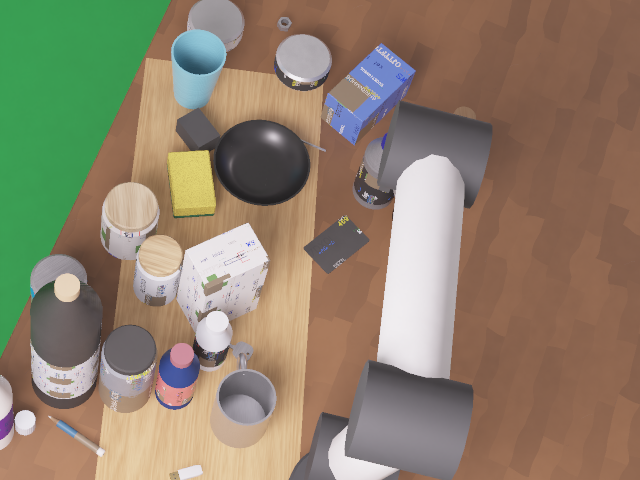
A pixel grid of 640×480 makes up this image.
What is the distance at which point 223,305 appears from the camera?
2.18 m

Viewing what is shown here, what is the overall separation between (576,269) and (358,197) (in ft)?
1.11

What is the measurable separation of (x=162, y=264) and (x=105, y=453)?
0.26m

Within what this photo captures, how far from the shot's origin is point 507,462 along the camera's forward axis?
222.6 cm

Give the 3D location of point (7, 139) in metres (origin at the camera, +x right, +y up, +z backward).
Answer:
(-0.653, 0.210, -3.368)

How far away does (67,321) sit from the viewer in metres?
1.93

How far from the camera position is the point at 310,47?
2429 millimetres

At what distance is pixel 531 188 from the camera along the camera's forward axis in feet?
7.95

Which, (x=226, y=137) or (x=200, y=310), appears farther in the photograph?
(x=226, y=137)

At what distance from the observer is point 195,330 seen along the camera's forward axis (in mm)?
2230

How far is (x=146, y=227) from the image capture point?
2.19 meters

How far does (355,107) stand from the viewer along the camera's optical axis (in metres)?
2.35

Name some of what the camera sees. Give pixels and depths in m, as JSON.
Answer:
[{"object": "card", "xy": [336, 244], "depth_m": 2.330}]

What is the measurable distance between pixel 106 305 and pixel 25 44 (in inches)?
54.41

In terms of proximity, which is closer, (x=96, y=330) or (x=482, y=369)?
(x=96, y=330)

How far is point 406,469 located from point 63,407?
2.335ft

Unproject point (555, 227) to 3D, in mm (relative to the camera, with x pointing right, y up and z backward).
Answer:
(351, 19, -2400)

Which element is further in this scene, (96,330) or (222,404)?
(222,404)
